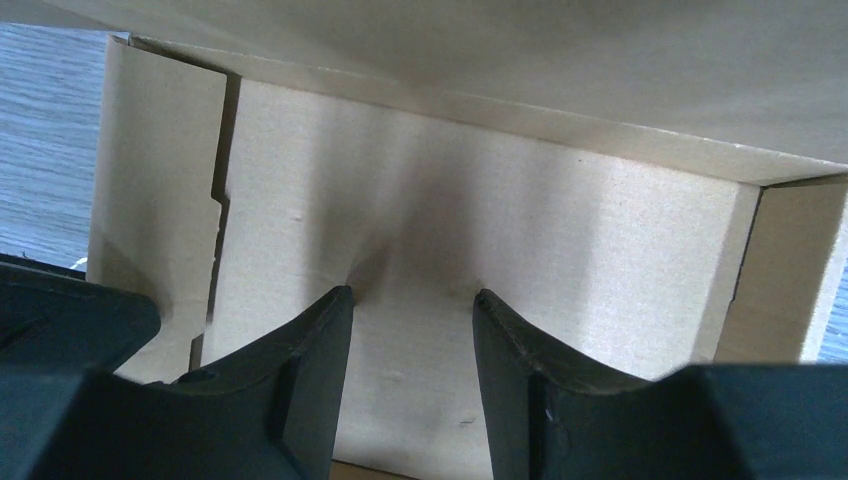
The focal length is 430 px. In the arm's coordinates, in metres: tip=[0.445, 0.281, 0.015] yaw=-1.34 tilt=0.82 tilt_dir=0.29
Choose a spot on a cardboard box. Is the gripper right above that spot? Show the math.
Cardboard box: pixel (410, 192)
Where the gripper would land: (410, 296)
Gap right in the image ≈ 0.000 m
Gap up in the image ≈ 0.036 m
Image right, in the arm's axes = (cos(yaw), sin(yaw)) = (cos(-1.34), sin(-1.34)) = (0.229, -0.973)
Image up, in the arm's axes = (-sin(yaw), cos(yaw)) = (0.973, 0.229)
Move = gap right * image right + gap up * image up = 0.000 * (0.229, -0.973) + 0.036 * (0.973, 0.229) = (0.035, 0.008) m
Goal = tip + move = (0.445, 0.281) + (0.035, 0.008) = (0.480, 0.289) m
Length of the move = sqrt(0.035^2 + 0.008^2) = 0.036 m
Lined up (within 0.02 m)? 0.036 >= 0.02, so no
